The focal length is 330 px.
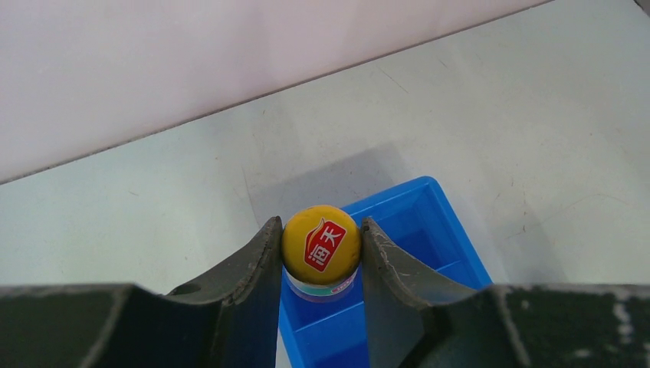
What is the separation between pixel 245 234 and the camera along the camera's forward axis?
0.41 m

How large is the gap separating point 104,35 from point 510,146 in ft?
1.63

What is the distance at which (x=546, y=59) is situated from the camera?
1.616ft

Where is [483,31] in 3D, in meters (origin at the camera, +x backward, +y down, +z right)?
(-0.514, -0.242, 0.246)

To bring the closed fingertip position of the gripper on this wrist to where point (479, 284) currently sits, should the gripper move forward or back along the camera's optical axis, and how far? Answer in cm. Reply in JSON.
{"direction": "forward", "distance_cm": 16.0}

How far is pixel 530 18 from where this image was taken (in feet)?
1.71

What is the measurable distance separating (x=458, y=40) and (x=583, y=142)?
23.0 centimetres

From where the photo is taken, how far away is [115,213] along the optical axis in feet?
1.40

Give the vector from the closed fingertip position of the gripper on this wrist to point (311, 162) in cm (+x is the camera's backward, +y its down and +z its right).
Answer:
(-29.5, -4.9, -1.9)

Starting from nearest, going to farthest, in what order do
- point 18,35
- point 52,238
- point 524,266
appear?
point 18,35 → point 524,266 → point 52,238

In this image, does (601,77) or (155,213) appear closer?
(155,213)

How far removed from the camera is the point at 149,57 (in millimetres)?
365

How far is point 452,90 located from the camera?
47.7 centimetres

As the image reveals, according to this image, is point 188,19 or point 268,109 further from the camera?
point 268,109

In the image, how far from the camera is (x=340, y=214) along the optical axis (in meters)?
0.13

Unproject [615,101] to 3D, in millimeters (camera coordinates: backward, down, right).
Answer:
(-464, -119, 412)

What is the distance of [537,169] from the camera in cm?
43.2

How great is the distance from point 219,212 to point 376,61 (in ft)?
1.04

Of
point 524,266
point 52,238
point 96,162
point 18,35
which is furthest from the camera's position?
point 96,162

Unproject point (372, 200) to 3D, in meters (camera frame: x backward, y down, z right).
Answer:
(-0.336, 0.016, 0.047)

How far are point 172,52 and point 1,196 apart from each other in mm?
318

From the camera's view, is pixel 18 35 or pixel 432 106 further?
pixel 432 106

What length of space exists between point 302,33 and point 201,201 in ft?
0.83

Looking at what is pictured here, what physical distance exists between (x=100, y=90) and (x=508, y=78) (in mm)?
543

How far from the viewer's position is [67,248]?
1.354 ft

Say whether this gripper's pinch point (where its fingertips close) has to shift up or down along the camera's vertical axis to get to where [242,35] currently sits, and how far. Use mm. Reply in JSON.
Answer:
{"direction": "up", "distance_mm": 194}

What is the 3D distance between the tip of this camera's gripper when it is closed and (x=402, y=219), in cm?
27.4
